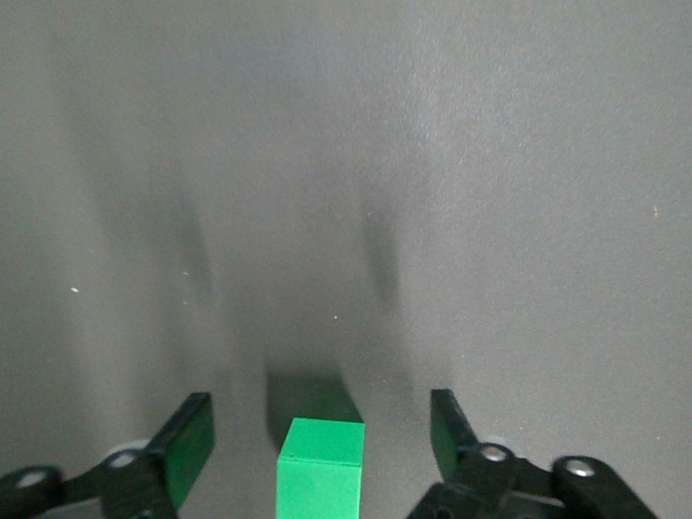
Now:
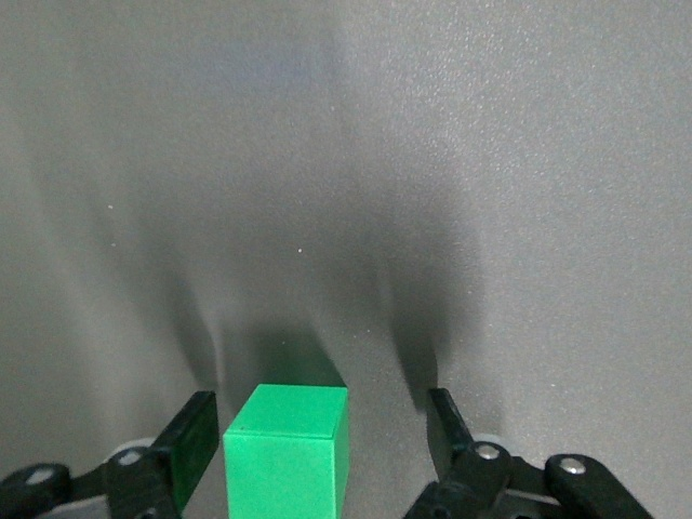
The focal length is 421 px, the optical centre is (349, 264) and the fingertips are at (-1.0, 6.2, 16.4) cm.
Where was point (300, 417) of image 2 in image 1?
[333, 447]
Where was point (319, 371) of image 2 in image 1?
[343, 408]
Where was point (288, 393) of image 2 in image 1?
[320, 426]
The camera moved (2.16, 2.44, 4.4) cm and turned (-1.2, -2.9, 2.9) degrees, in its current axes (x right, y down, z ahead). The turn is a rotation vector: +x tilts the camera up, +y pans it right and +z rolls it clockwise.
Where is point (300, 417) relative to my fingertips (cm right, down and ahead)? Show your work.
In image 1: (333, 447)
Lens distortion: small
Without the rotation = (333, 447) rotated by (1.2, 2.9, -2.9) degrees = (363, 437)
Parallax in x = 363 − 300 = 63 px
Pixels from centre = 363 − 349 = 14 px
Depth = (focal length × move right − pixels from centre × move ahead) ÷ parallax = (421 × 2.16 − 14 × 4.4) ÷ 63 = (909.36 − 61.6) ÷ 63 = 847.76 ÷ 63 = 13.5 cm
Right of the camera = (x − centre x) × depth ÷ focal length = (300 − 349) × 13.5 ÷ 421 = -1.6 cm
Down from the camera = (y − centre y) × depth ÷ focal length = (417 − 264) × 13.5 ÷ 421 = 4.9 cm
Offset = (right, down, depth) − fingertips = (-1.6, 4.9, 13.5) − (-1.0, 6.2, 16.4) = (-0.6, -1.3, -2.9) cm
Would the fingertips close on that exact spot? maybe
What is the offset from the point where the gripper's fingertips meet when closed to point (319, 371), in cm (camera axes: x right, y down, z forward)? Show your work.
In image 1: (343, 408)
Lens distortion: small
Without the rotation = (343, 408) rotated by (1.2, 2.9, -2.9) degrees = (371, 398)
Parallax in x = 371 − 319 = 52 px
Pixels from centre = 371 − 349 = 22 px
Depth = (focal length × move right − pixels from centre × move ahead) ÷ parallax = (421 × 2.16 − 22 × 4.4) ÷ 52 = (909.36 − 96.8) ÷ 52 = 812.56 ÷ 52 = 15.6 cm
Right of the camera = (x − centre x) × depth ÷ focal length = (319 − 349) × 15.6 ÷ 421 = -1.1 cm
Down from the camera = (y − centre y) × depth ÷ focal length = (371 − 264) × 15.6 ÷ 421 = 4.0 cm
Offset = (right, down, depth) − fingertips = (-1.1, 4.0, 15.6) − (-1.0, 6.2, 16.4) = (-0.1, -2.2, -0.8) cm
Would the fingertips close on that exact spot? no
